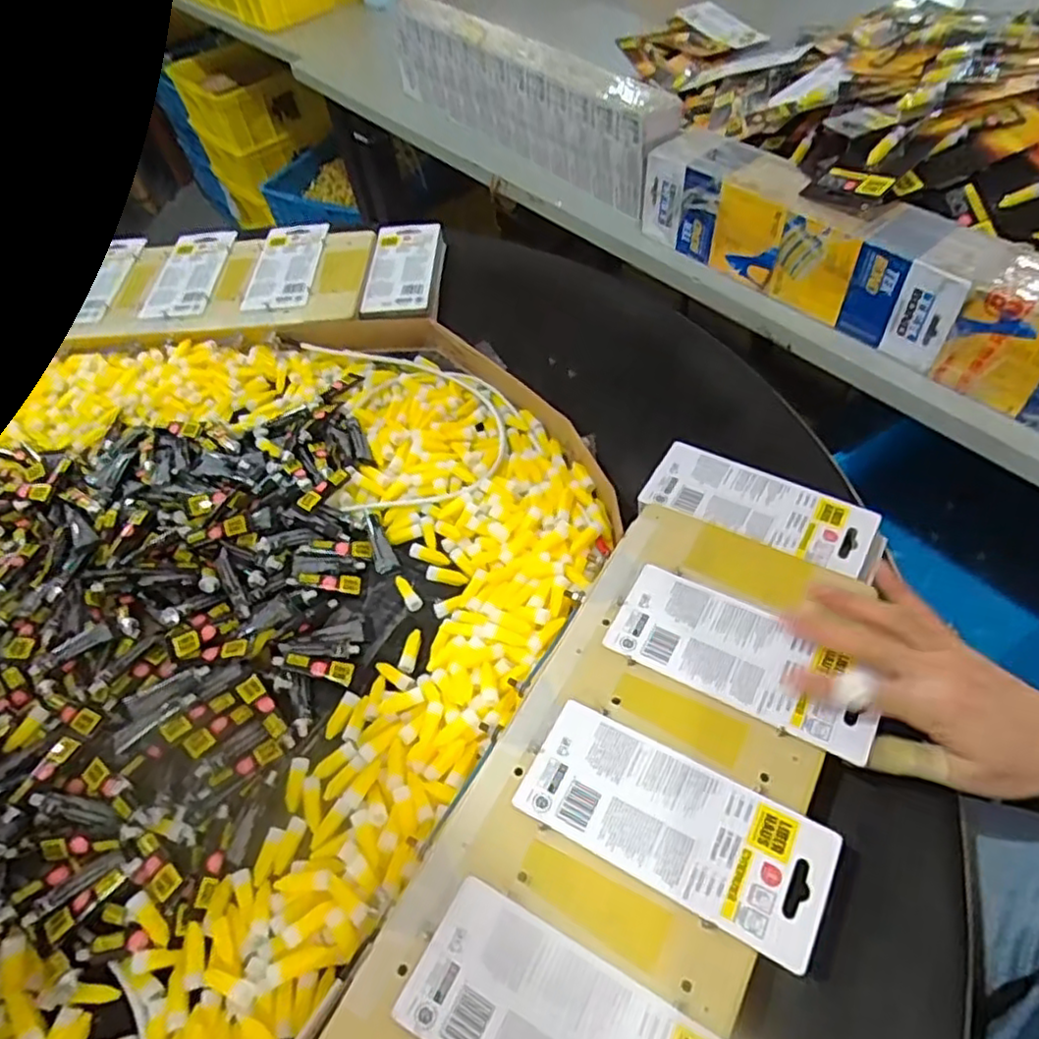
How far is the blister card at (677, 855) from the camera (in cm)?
35.6
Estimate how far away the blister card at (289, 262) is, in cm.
73.0
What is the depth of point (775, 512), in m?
0.493
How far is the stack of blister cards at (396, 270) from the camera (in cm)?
72.7
